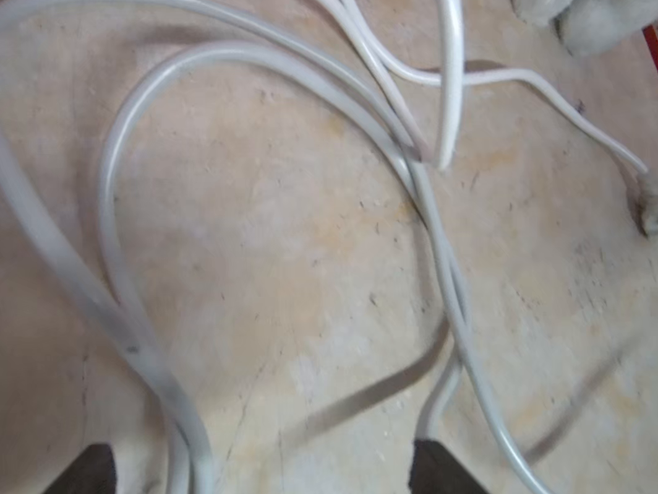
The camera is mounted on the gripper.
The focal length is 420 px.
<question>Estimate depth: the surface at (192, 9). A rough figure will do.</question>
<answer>It's roughly 18 cm from the lens.</answer>
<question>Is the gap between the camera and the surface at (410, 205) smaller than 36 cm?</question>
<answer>Yep.</answer>
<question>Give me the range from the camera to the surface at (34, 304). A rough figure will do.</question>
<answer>I'd say 13 cm.</answer>
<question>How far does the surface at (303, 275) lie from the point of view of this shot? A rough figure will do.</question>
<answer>Roughly 19 cm.</answer>
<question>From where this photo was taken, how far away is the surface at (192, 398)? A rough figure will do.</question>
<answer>Looks like 15 cm.</answer>
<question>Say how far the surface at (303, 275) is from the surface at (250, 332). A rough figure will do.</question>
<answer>roughly 4 cm</answer>
